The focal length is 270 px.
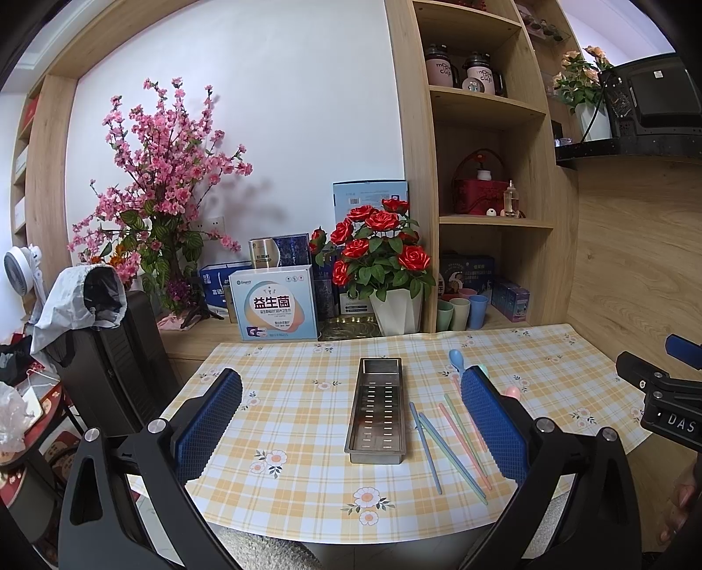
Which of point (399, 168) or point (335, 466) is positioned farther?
point (399, 168)

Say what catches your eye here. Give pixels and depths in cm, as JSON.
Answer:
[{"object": "tray", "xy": [377, 407], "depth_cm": 51.6}]

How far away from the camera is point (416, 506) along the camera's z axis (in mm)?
291

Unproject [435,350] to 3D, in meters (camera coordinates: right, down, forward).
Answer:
(0.239, 0.163, 0.707)

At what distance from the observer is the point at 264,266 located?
3.032 ft

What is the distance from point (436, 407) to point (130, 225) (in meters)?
1.183

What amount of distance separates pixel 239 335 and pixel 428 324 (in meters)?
0.663

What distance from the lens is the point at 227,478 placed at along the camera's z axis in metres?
0.339

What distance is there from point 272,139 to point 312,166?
0.702 feet

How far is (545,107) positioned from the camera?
20.90 inches

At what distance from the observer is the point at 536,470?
0.048m

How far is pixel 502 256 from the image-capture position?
3.330 feet

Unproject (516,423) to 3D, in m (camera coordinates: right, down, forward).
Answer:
(0.055, 0.043, 0.068)

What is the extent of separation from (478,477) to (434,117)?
102.4cm

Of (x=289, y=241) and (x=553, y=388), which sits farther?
(x=289, y=241)

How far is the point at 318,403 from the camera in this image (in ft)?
1.774

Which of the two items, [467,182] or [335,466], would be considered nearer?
[335,466]

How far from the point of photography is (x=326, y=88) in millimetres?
861
